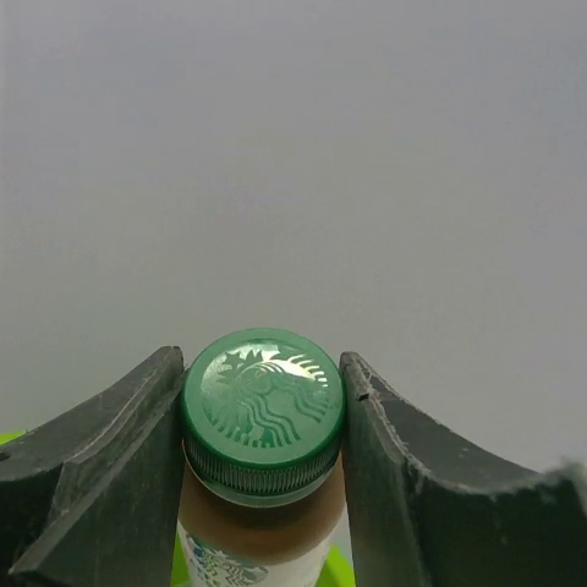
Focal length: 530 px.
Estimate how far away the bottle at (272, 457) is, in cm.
11.9
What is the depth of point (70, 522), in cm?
6.5
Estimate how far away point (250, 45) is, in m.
0.53
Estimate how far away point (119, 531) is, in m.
0.08
